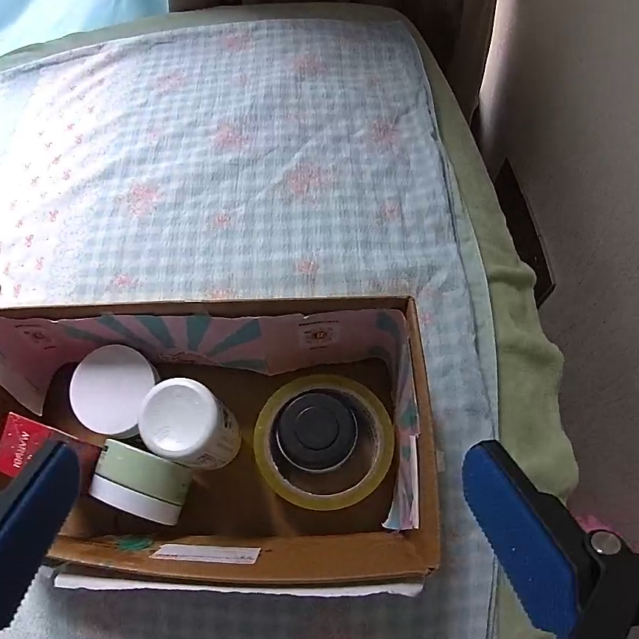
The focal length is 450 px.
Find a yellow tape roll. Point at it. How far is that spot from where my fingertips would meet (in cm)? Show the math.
Where the fingertips would meet: pixel (272, 441), depth ≈ 12.9 cm
Yellow tape roll: pixel (376, 429), depth ≈ 29.6 cm
Forward = object depth − fingertip depth = 29.6 − 12.9 = 16.7 cm
Right of the fingertips ≈ 7.2 cm
Down from the fingertips ≈ 4.1 cm
Straight-line distance = √(forward² + right² + down²) = √(16.7² + 7.2² + 4.1²) = 18.6 cm
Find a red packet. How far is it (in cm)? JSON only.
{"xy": [23, 436], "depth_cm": 25.4}
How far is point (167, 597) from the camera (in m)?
0.291
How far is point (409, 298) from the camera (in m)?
0.271
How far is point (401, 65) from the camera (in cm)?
50.6
